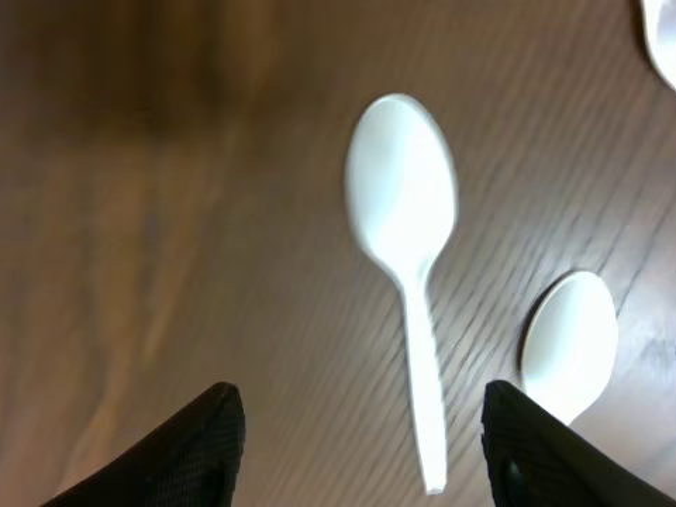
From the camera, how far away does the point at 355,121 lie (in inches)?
6.32

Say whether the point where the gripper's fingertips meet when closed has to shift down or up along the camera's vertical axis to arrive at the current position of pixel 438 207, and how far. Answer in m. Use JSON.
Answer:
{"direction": "up", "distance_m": 0.051}

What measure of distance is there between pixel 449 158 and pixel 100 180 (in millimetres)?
129

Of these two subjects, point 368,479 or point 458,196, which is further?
point 368,479

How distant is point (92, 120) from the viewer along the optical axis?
0.166 metres

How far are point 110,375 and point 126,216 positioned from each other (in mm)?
72

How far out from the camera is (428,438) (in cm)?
20.0

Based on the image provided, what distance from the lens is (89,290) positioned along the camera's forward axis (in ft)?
0.614

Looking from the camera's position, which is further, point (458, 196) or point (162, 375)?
point (162, 375)

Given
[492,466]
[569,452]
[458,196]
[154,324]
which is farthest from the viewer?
[154,324]

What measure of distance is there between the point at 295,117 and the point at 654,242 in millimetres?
142

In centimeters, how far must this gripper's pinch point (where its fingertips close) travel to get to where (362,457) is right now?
12.5

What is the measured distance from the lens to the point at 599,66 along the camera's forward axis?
0.150 metres

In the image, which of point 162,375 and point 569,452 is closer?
point 569,452

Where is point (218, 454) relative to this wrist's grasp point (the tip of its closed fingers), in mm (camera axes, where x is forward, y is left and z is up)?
(-11, 25, -2)

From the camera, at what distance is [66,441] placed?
0.212 meters

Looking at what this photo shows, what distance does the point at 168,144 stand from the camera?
167 mm

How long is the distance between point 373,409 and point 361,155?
10.8cm

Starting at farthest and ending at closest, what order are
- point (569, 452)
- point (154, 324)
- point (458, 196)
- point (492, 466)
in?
point (154, 324) → point (458, 196) → point (492, 466) → point (569, 452)

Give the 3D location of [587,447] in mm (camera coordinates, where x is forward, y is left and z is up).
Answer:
(66, -37, -29)

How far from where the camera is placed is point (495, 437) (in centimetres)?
9.3

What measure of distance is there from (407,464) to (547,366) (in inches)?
3.00

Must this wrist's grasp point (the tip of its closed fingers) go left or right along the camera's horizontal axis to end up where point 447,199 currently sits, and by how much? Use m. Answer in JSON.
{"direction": "right", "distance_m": 0.037}

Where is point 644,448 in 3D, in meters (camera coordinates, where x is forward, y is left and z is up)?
(0.197, -0.136, -0.087)

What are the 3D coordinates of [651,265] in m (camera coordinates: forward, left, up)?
(0.170, -0.121, -0.005)

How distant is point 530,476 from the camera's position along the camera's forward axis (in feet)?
0.243

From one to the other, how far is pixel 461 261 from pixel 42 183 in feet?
0.527
